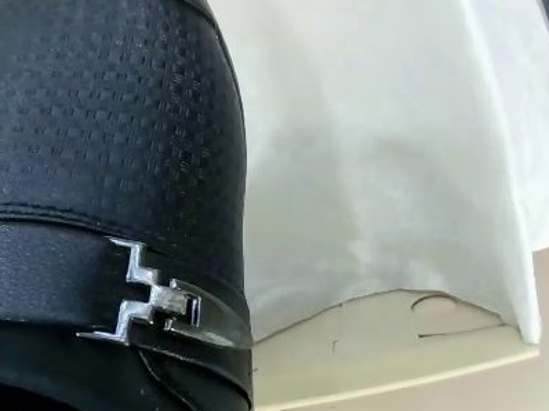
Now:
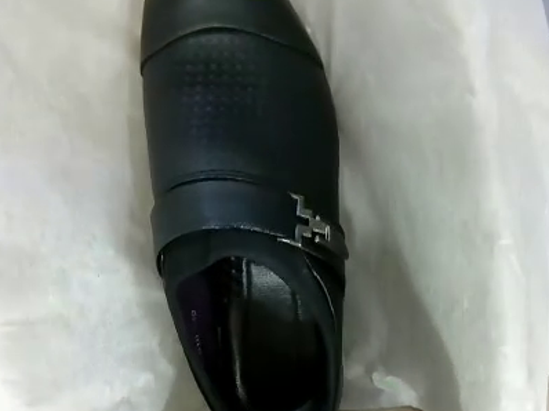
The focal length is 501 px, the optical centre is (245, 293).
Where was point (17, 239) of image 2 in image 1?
hidden
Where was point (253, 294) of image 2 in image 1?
moved
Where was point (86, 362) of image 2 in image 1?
hidden
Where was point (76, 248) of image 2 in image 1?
hidden
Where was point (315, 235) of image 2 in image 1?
moved
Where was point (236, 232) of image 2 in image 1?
moved
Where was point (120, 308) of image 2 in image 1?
hidden
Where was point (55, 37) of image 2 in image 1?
out of view
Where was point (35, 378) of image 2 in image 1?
hidden
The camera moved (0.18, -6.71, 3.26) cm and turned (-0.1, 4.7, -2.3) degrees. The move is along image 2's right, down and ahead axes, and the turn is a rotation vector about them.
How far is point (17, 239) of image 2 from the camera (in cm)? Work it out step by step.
Match in image 1: hidden, so can't triangulate
Estimated depth ≈ 19.1 cm
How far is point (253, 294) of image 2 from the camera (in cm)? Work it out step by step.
Match in image 1: it moved, so can't triangulate
Estimated depth ≈ 21.5 cm
